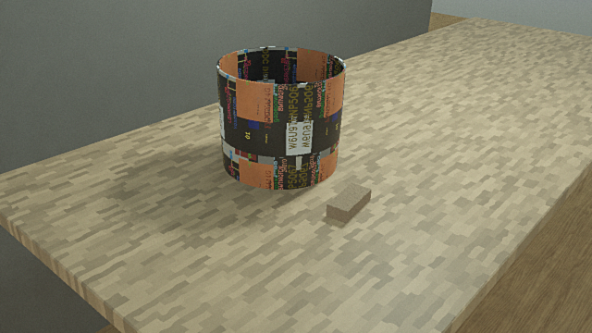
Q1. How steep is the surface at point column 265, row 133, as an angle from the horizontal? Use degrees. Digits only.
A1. 89

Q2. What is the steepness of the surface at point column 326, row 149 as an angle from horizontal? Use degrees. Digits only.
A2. 88

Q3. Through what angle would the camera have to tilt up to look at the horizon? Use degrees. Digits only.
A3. 28

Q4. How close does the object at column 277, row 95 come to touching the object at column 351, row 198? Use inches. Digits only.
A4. 2.3

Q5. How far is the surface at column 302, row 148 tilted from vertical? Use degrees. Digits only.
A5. 2

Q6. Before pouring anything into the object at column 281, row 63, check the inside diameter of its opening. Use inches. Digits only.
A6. 8.2

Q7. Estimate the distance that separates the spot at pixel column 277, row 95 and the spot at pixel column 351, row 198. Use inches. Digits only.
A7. 7.6

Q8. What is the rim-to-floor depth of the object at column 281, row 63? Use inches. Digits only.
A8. 7.0

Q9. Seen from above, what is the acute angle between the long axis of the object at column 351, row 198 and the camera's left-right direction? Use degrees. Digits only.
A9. 57

